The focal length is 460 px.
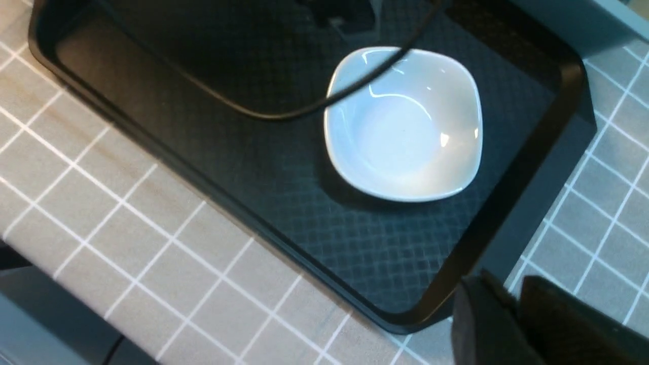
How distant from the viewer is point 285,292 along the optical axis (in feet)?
1.162

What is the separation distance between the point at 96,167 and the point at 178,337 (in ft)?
0.471

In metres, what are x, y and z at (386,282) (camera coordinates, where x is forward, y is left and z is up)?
(0.364, -0.041, -0.072)

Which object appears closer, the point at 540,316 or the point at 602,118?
the point at 540,316

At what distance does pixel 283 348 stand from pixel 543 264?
23.6cm

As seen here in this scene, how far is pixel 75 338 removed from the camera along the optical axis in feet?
1.825

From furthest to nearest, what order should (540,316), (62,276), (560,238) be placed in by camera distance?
(560,238) → (62,276) → (540,316)

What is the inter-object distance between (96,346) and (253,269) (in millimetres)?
326

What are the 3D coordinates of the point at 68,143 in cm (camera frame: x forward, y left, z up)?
(35.5, 20.4, 3.6)

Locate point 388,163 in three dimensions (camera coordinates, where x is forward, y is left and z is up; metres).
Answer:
(0.386, -0.046, 0.023)

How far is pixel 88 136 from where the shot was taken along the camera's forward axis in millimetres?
359

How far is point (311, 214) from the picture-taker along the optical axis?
1.204ft

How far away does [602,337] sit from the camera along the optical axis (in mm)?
86

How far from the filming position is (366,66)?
373 mm

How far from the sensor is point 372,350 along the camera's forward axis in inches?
13.96

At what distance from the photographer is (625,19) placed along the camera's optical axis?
0.357 metres

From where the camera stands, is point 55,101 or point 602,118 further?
point 602,118

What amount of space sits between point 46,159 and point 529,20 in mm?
430

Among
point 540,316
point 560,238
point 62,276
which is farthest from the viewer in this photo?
point 560,238

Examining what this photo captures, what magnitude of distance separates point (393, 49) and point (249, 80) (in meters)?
0.121

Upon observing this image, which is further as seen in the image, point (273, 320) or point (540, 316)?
point (273, 320)

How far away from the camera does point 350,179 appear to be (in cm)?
35.4
